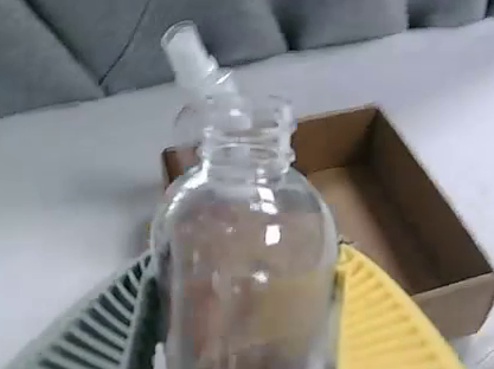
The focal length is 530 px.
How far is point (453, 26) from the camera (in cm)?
48.8
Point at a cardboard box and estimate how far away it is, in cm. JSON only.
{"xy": [392, 212], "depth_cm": 36.4}
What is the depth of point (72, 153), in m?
0.449
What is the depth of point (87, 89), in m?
0.451
